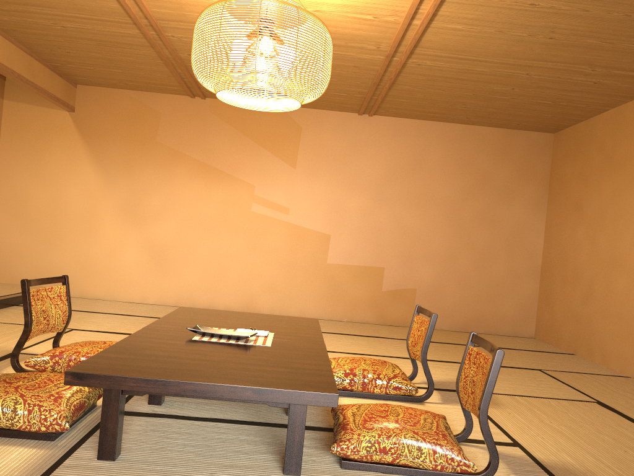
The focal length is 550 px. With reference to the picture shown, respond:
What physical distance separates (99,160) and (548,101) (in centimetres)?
498

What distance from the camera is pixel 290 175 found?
657cm

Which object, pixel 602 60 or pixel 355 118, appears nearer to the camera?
pixel 602 60

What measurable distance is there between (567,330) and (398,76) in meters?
3.26

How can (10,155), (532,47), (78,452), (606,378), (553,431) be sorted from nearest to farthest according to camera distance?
(78,452)
(553,431)
(532,47)
(606,378)
(10,155)

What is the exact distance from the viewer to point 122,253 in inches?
256

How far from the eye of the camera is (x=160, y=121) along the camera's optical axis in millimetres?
6508

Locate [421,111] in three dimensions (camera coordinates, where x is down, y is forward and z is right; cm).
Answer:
(-156, 621, 118)

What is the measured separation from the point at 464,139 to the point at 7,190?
5.46 m

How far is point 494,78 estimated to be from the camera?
4855 mm

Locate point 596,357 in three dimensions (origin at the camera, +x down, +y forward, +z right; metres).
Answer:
(1.05, 5.31, 2.70)

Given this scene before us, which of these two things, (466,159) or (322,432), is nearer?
(322,432)

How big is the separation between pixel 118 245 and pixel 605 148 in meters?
5.42

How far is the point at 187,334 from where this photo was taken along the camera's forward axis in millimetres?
2910

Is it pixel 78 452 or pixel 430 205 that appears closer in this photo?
pixel 78 452

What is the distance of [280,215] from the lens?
21.6ft

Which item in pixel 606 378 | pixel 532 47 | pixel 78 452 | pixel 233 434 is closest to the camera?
pixel 78 452

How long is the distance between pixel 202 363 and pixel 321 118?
477cm

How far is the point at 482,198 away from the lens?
21.8 ft

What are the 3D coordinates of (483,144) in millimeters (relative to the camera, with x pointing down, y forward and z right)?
(-1261, 6647, 2013)

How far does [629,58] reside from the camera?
4.12m

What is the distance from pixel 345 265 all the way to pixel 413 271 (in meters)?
0.84

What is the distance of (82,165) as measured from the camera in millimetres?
6479
